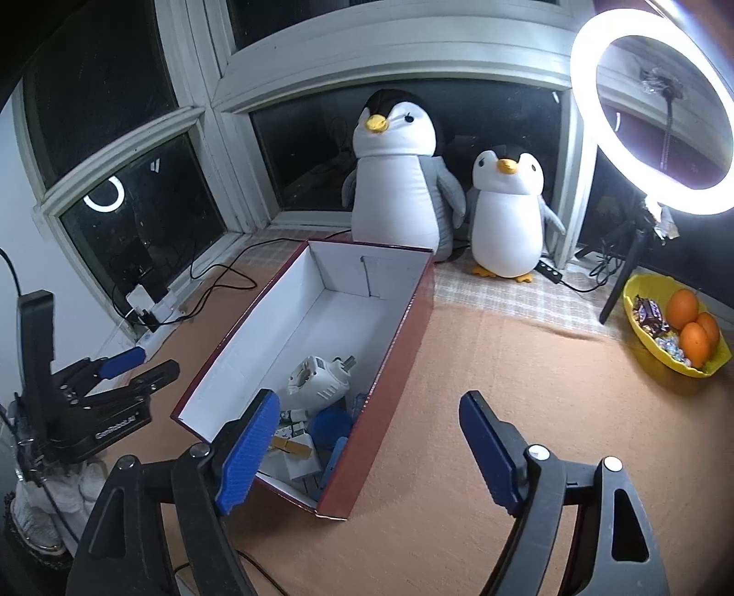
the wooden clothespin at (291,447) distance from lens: 0.264 meters
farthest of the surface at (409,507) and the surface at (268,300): the surface at (268,300)
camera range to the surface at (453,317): 0.395 meters
